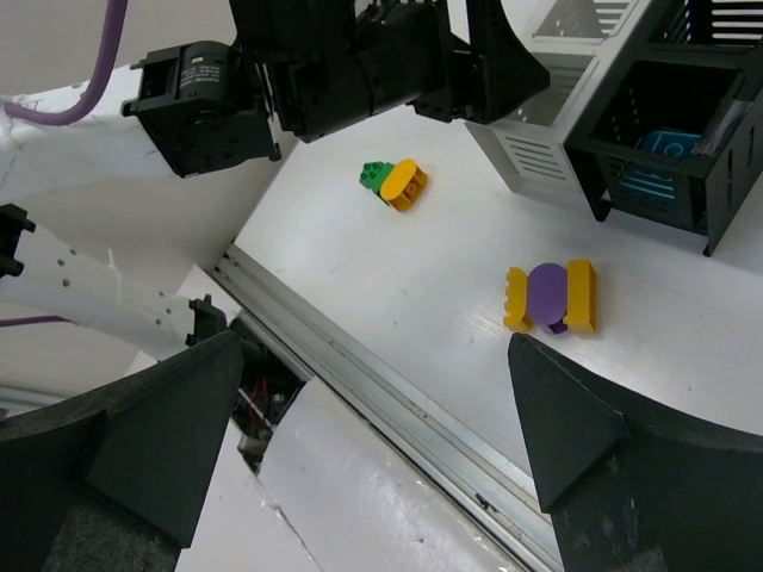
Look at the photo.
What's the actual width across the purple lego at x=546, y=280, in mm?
About 35 millimeters.

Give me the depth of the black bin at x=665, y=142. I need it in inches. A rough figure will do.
About 15 inches.

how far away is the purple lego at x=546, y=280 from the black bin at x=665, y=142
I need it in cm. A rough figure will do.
About 15 centimeters.

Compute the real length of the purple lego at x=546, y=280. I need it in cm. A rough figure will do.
About 6 centimeters.

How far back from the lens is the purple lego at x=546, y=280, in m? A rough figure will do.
About 0.44 meters.

